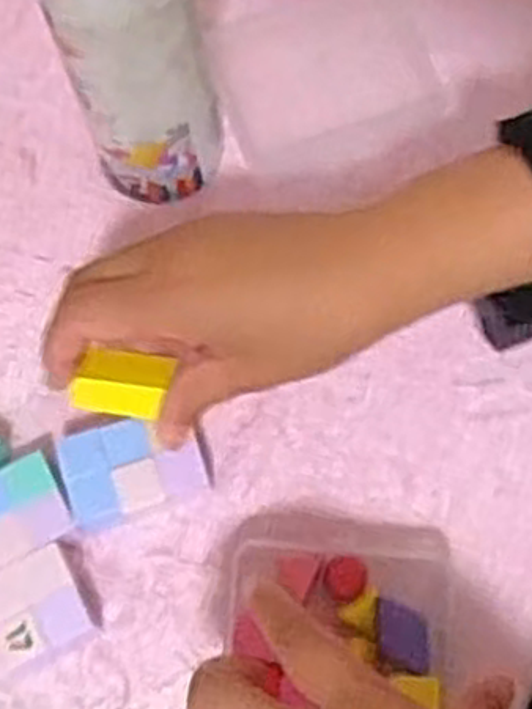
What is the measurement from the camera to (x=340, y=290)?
1.315 ft

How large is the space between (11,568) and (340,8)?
35.5 cm

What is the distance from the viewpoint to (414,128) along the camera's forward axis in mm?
571

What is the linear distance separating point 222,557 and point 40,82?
29.4 centimetres

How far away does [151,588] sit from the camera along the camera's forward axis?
48.5 cm

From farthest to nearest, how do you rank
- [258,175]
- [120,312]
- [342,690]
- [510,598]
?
[258,175] → [510,598] → [120,312] → [342,690]

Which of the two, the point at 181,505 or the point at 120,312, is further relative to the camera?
the point at 181,505

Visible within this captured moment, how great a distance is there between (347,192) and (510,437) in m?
0.160

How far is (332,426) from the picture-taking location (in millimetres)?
505

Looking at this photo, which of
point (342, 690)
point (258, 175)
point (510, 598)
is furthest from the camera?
point (258, 175)

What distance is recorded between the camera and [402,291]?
0.399 meters

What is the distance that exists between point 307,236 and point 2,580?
20.3cm

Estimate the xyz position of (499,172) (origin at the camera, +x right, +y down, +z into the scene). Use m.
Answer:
(0.087, -0.068, 0.394)

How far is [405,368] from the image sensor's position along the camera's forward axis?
511 millimetres

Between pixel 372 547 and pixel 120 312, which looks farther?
pixel 372 547

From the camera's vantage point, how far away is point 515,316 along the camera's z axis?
444 mm

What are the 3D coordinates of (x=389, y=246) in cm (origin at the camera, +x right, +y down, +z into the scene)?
(4.6, -4.1, 39.7)

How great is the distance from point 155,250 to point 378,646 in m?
0.189

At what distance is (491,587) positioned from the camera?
0.471 m

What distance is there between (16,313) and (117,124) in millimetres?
113

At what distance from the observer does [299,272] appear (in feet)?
1.314

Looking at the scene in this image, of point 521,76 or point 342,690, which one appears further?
point 521,76

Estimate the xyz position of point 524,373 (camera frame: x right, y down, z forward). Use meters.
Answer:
(0.123, 0.009, 0.508)
